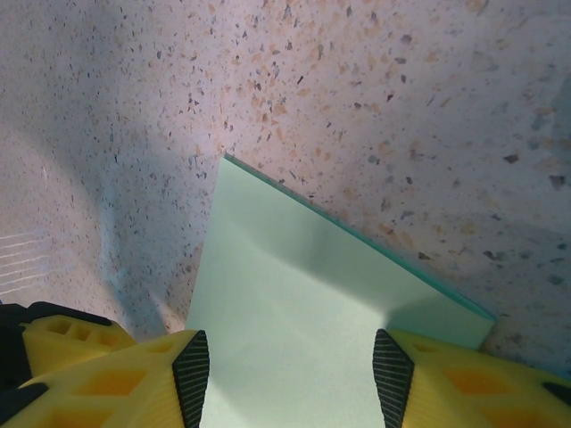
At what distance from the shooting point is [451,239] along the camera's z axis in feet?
0.25

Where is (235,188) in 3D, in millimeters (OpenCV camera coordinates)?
(-18, -10, 123)

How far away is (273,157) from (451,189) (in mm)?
53

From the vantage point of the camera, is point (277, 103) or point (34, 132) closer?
point (277, 103)

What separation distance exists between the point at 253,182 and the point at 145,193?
77 mm

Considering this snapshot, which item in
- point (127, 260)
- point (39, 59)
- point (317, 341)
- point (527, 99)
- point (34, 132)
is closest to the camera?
point (527, 99)

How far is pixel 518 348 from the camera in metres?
0.07

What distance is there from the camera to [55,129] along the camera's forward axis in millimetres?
239

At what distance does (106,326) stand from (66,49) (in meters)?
0.16

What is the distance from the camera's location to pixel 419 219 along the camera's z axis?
0.267 ft

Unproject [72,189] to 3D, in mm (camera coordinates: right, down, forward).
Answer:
(-146, -19, 237)

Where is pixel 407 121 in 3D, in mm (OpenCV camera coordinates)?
(27, -22, 79)

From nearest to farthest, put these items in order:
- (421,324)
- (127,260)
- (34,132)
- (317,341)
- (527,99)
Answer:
(527,99)
(421,324)
(317,341)
(127,260)
(34,132)

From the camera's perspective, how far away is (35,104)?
0.852ft

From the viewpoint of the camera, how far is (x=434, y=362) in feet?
0.23

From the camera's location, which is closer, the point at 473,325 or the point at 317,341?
the point at 473,325

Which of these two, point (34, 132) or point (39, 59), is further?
point (34, 132)

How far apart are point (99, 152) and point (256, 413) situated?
160mm

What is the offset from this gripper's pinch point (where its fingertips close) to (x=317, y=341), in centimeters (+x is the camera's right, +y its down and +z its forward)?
(0.8, 0.4, 1.7)

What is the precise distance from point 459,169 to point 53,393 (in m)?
0.09

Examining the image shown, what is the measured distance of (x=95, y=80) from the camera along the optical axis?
18.4cm

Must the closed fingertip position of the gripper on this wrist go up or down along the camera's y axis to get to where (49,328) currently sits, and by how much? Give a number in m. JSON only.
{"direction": "down", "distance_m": 0.019}

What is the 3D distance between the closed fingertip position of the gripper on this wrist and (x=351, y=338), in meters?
0.02

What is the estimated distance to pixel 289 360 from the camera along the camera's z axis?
4.73 inches

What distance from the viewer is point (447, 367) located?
0.07 meters

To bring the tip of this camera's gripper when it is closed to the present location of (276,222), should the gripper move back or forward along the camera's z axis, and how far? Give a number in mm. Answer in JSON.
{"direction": "forward", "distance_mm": 20}

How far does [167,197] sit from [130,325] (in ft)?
0.33
